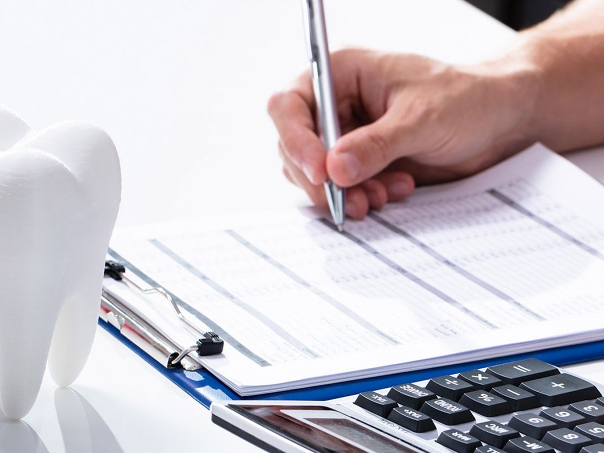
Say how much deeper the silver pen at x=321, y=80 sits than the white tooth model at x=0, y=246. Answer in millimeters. roughly 279 mm
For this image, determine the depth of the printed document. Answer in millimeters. roughly 859 mm
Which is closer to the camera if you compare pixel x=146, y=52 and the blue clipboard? the blue clipboard
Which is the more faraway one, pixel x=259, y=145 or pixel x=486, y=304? pixel x=259, y=145
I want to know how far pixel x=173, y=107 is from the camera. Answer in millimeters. roughly 1036 mm
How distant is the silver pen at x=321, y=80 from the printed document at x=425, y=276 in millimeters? roughly 147 mm
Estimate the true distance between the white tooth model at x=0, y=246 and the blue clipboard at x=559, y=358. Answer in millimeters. roughly 261 mm
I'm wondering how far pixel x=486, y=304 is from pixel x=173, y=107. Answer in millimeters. roughly 284 mm
